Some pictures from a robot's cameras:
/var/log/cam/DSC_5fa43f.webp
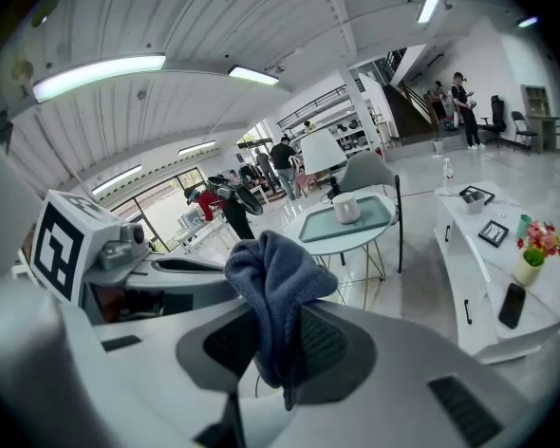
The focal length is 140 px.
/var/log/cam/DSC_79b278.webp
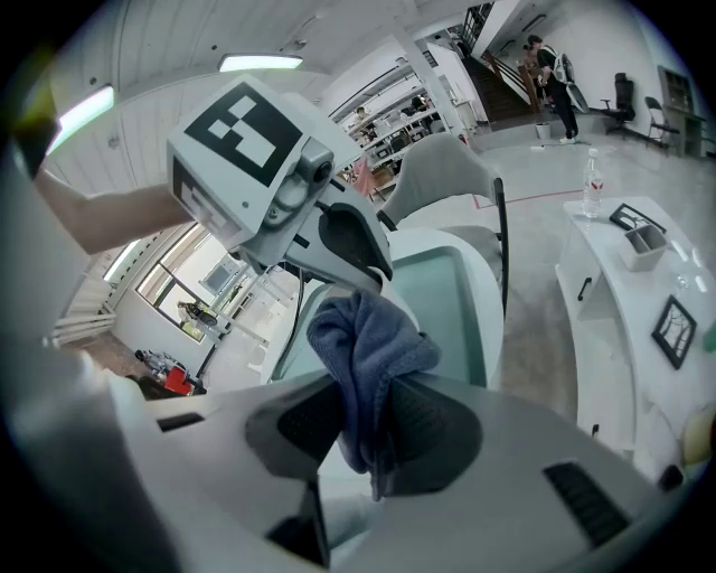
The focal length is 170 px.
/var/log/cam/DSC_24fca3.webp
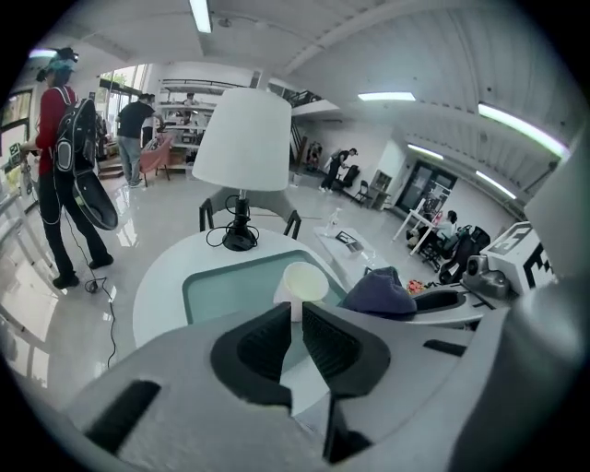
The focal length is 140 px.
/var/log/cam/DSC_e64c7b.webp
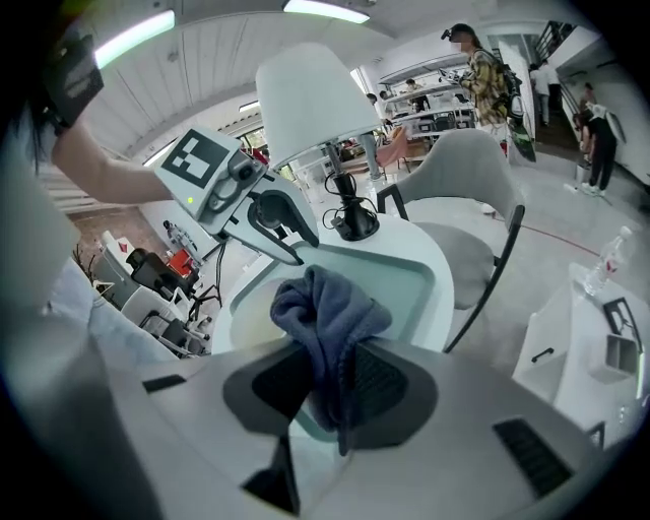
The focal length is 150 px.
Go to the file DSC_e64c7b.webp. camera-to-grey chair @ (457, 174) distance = 0.45 m
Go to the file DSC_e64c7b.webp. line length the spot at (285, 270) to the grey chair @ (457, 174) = 0.70 m
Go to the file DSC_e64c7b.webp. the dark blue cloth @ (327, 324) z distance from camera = 0.09 m
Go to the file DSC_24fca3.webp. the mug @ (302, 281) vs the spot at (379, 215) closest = the mug @ (302, 281)
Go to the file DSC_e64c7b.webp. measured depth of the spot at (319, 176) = 3.49 m
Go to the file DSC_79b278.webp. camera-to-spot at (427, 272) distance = 0.26 m
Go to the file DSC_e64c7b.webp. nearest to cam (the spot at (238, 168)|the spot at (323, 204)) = the spot at (238, 168)
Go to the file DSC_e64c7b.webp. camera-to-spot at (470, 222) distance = 1.01 m
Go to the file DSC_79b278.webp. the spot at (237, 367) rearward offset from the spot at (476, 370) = 1.80 m
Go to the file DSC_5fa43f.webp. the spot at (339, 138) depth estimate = 2.92 m
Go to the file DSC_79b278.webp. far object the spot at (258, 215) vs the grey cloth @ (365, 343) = the grey cloth @ (365, 343)
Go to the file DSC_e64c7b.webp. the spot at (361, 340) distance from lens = 0.09 m
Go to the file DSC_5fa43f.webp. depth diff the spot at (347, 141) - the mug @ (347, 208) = 2.52 m
